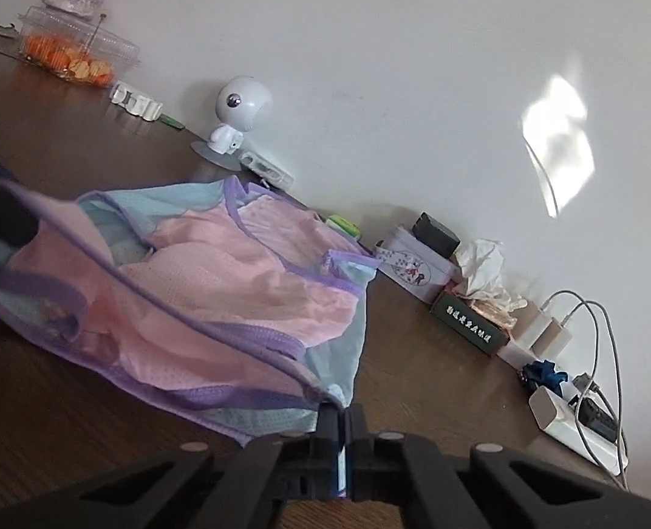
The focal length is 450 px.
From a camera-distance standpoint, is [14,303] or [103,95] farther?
[103,95]

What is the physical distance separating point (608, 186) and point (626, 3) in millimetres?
309

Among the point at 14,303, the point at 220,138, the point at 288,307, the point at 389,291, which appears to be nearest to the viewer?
the point at 14,303

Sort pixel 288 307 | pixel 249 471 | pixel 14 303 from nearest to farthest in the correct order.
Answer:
pixel 249 471 → pixel 14 303 → pixel 288 307

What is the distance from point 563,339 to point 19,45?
1070 mm

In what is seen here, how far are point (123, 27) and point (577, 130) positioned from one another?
2.742 ft

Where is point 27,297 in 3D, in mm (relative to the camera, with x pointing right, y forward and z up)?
(-129, 165, -11)

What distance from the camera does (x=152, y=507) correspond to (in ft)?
0.198

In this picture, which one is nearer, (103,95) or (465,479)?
(465,479)

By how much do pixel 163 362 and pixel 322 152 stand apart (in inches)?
22.05

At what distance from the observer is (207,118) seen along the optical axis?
72.9 cm

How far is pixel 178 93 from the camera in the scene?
737mm

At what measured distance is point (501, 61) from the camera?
0.585m

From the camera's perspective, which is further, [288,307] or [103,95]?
[103,95]

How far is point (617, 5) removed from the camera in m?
0.508

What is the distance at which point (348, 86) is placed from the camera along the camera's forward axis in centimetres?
65.8

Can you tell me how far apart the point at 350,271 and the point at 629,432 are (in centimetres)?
56.9

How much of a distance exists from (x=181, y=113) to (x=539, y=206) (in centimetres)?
60.8

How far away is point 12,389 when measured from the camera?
0.495 ft

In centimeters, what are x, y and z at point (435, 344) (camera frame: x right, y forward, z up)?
(12.2, 48.4, -8.8)

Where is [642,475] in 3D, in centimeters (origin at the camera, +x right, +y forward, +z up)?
(57.1, 59.8, -36.7)

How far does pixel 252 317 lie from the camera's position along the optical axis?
0.286m

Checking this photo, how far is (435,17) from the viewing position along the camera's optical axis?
600 mm
